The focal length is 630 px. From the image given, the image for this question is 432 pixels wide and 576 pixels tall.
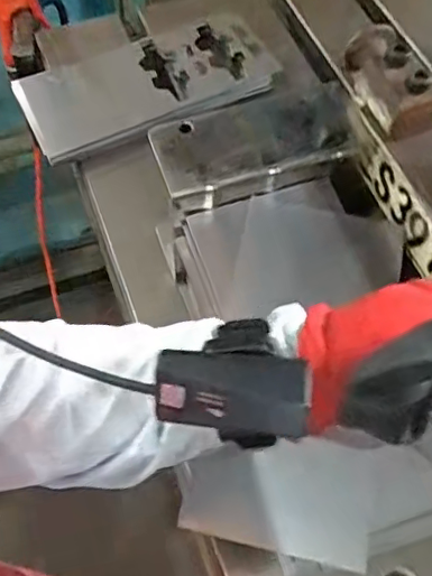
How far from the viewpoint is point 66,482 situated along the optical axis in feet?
1.133

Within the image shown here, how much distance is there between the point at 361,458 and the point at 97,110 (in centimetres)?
52.6

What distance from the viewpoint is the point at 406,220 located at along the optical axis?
0.494 metres

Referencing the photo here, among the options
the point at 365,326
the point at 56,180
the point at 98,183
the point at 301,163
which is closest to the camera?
the point at 365,326

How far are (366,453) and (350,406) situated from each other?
4.90 inches

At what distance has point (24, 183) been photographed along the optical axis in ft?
4.334

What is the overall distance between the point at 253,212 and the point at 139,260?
24.8 centimetres

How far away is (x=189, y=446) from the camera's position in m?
0.323

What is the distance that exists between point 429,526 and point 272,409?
23.8 cm

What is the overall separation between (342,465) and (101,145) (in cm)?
40.9

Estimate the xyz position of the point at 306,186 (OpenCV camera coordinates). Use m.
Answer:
(0.072, -0.081, 0.514)

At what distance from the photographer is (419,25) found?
869 millimetres

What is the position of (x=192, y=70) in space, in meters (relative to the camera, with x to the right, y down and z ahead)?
(-0.027, -0.240, 0.704)

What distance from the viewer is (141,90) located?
0.726 m

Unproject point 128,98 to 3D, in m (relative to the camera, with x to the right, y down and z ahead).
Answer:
(-0.102, -0.221, 0.737)

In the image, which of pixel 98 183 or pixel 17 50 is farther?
pixel 17 50

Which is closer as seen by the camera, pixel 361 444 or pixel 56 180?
pixel 361 444

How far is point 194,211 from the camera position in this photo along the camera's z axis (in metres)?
0.493

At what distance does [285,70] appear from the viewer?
0.693m

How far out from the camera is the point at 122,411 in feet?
1.016

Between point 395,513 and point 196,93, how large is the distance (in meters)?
0.478

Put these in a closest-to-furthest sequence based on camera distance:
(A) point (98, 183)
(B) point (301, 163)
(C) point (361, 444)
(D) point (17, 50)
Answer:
(C) point (361, 444) < (B) point (301, 163) < (A) point (98, 183) < (D) point (17, 50)

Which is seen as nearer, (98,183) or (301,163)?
(301,163)
